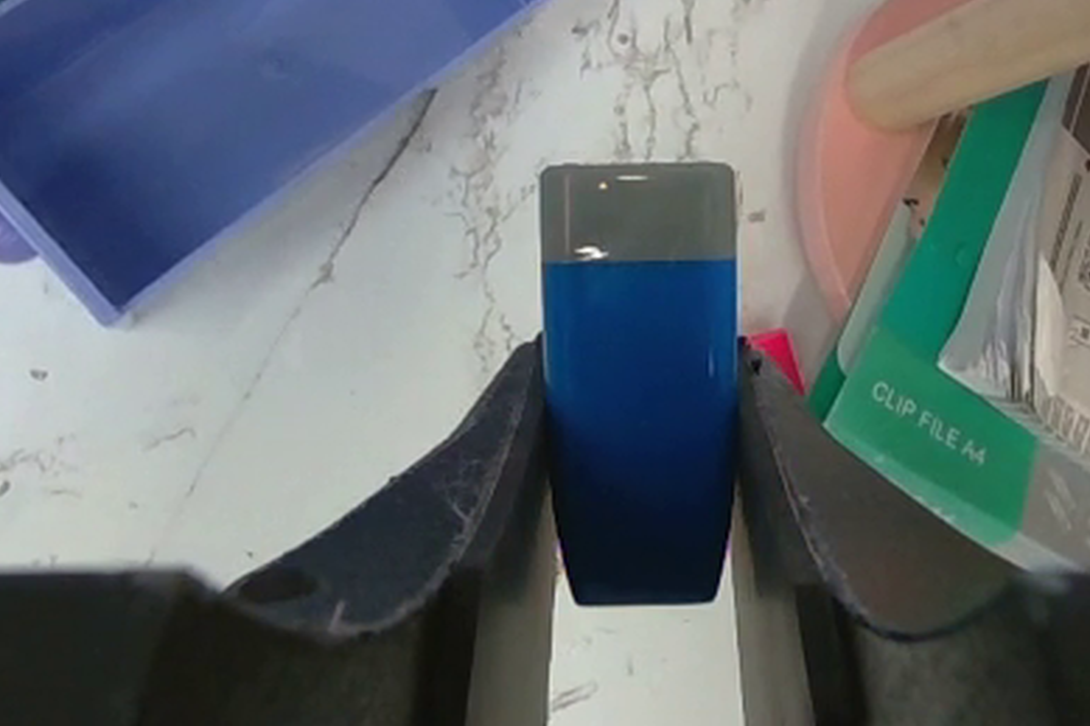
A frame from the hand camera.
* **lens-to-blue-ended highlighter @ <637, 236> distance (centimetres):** 12.2
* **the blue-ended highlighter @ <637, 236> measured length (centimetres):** 5.1
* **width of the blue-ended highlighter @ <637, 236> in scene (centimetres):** 2.1
